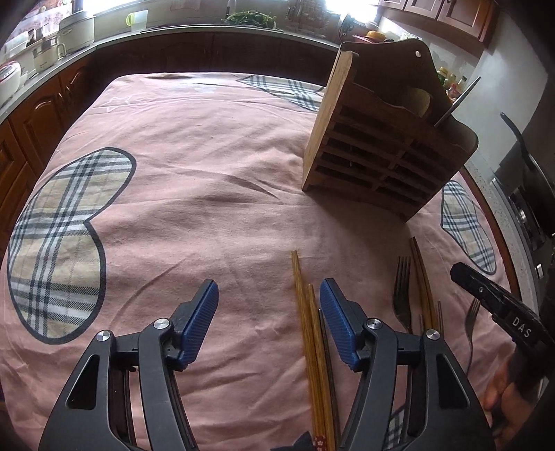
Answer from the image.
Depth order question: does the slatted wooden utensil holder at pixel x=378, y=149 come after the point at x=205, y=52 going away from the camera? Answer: No.
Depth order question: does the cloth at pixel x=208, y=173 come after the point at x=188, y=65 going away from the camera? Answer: No.
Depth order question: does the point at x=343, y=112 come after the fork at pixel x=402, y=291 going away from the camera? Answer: No.
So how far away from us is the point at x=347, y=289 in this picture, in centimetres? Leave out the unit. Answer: 15.8
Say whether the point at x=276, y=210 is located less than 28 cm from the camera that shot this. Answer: Yes.
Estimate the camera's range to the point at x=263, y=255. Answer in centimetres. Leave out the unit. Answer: 15.8
